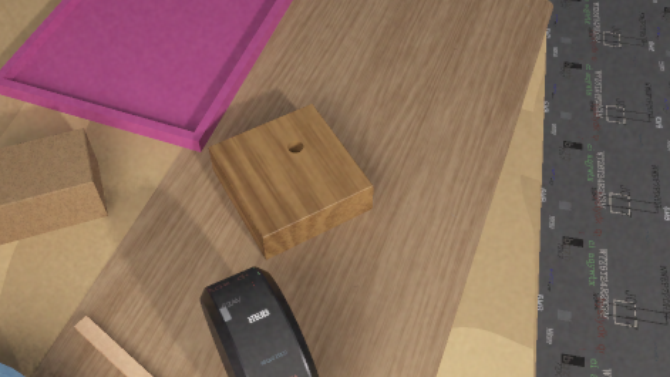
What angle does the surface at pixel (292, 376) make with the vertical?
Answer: 46 degrees.
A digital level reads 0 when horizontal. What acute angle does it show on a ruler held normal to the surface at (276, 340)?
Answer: 71 degrees.
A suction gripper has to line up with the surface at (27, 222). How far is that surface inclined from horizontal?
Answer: 90 degrees.
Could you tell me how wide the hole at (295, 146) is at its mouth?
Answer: 1.0 centimeters.
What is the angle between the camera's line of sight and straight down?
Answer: 36 degrees.
